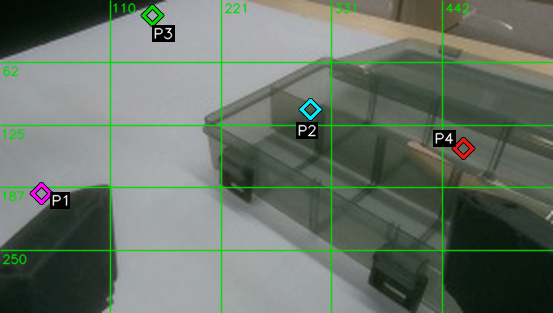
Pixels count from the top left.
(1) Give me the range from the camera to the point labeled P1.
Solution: 11.8 inches
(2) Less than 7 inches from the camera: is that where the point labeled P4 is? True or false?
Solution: false
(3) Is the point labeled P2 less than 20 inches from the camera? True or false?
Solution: true
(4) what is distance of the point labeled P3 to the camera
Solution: 22.8 inches
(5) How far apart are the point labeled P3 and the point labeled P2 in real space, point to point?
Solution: 14.1 inches
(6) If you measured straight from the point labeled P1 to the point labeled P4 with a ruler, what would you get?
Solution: 11.6 inches
